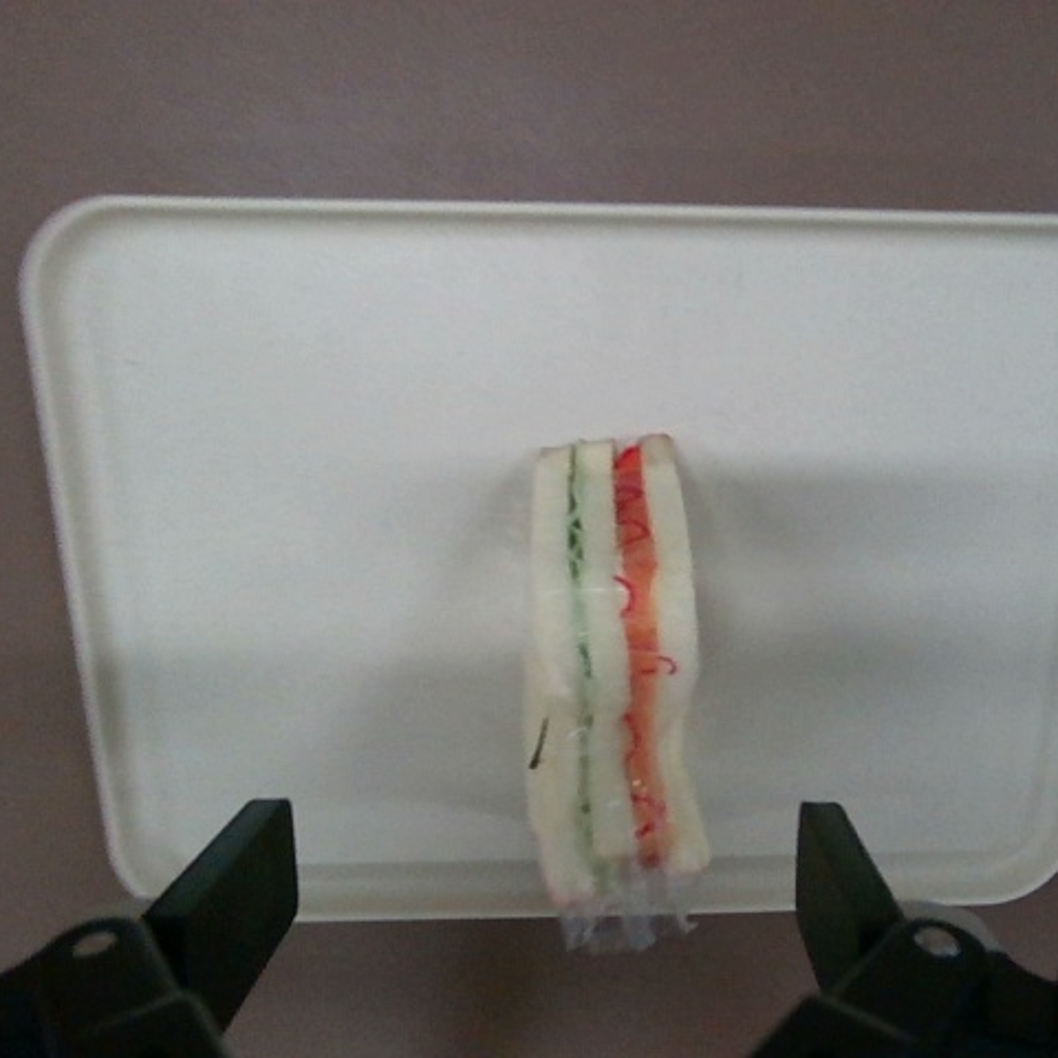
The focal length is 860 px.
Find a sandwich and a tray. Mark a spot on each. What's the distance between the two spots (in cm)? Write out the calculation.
Sandwich: pixel (611, 682), depth ≈ 24.8 cm
Tray: pixel (236, 441), depth ≈ 29.6 cm
Difference in the image plane ≈ 15.0 cm
Depth difference = 29.6 - 24.8 = 4.8 cm
Total distance = √(difference in the image plane² + depth difference²) = √(15.0² + 4.8²) = 15.7 cm
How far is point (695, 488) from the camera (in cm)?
30.8
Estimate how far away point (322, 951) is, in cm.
35.0
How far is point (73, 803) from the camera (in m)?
0.33
